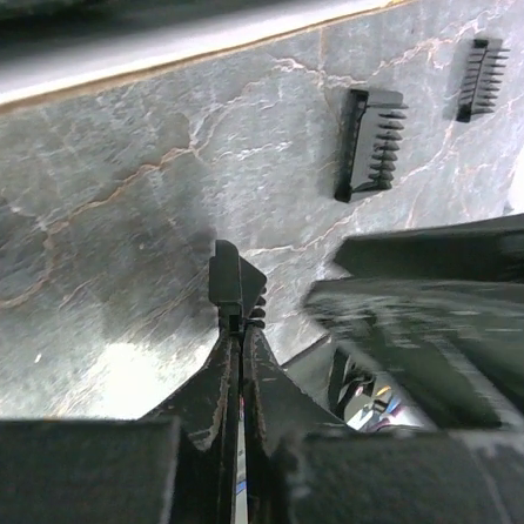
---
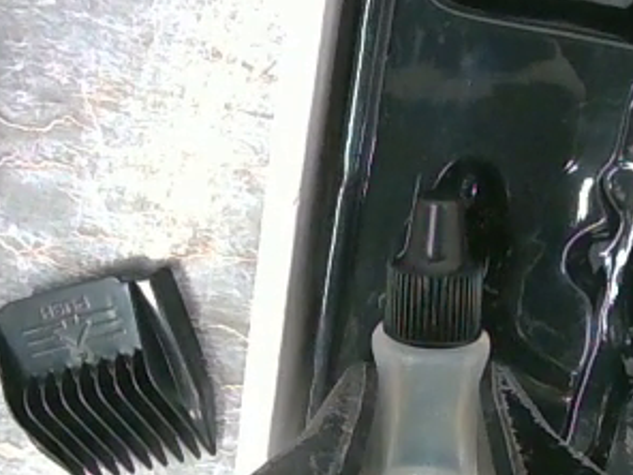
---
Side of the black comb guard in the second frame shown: left.
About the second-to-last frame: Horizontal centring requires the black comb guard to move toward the left.
